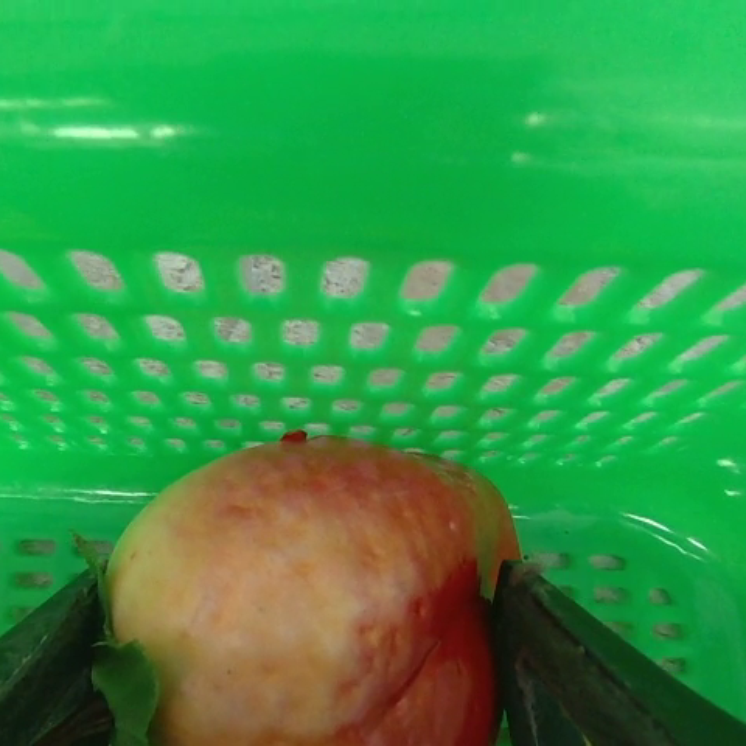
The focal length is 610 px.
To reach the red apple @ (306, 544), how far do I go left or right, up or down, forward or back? Move the gripper 0.0 cm left, 2.1 cm up and 1.2 cm back.
